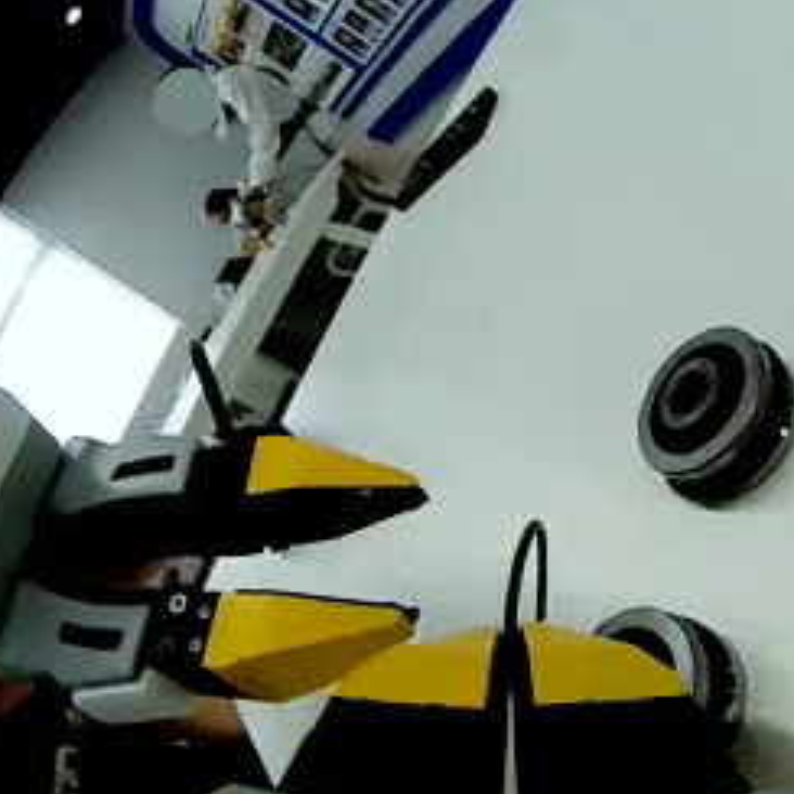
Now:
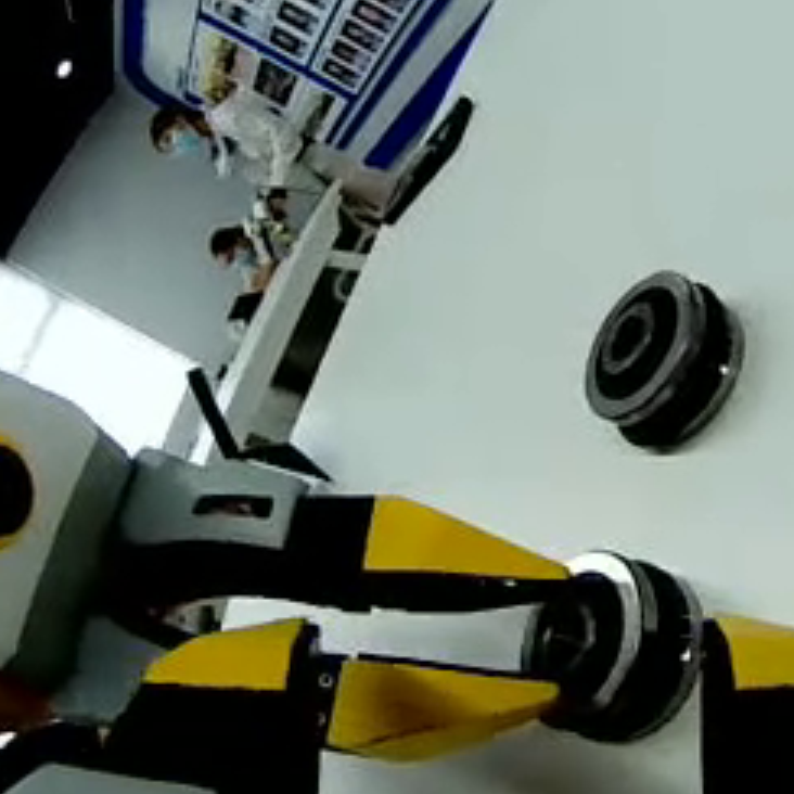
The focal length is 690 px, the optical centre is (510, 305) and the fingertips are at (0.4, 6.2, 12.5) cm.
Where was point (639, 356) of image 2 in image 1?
[702, 414]
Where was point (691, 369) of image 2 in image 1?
[755, 432]
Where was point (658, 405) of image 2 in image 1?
[720, 465]
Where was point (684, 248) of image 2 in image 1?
[740, 295]
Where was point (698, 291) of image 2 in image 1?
[763, 352]
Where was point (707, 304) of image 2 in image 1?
[773, 366]
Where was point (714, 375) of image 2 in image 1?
[774, 437]
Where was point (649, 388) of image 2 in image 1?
[711, 448]
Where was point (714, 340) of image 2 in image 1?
[777, 403]
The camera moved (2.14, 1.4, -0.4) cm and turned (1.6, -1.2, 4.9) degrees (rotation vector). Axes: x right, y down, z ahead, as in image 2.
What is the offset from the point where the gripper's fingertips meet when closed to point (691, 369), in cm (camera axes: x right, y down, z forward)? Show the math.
Same point in image 1: (755, 432)
Lens distortion: too large to triangulate
Depth ≈ 15.5 cm
Right of the camera = (x − centre x) × depth ÷ focal length = (691 − 510) × 15.5 ÷ 690 = 4.1 cm
Down from the camera = (y − centre y) × depth ÷ focal length = (369 − 305) × 15.5 ÷ 690 = 1.4 cm
Offset = (right, down, depth) − fingertips = (4.1, 1.4, 15.5) − (0.4, 6.2, 12.5) = (3.7, -4.8, 3.0) cm
If I closed now, would that point be between the fingertips? no
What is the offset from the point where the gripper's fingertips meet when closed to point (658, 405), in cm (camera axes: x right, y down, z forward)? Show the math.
Same point in image 1: (720, 465)
Lens distortion: too large to triangulate
Depth ≈ 15.6 cm
Right of the camera = (x − centre x) × depth ÷ focal length = (658 − 510) × 15.6 ÷ 690 = 3.3 cm
Down from the camera = (y − centre y) × depth ÷ focal length = (405 − 305) × 15.6 ÷ 690 = 2.3 cm
Offset = (right, down, depth) − fingertips = (3.3, 2.3, 15.6) − (0.4, 6.2, 12.5) = (2.9, -3.9, 3.1) cm
If I closed now, would that point be between the fingertips? no
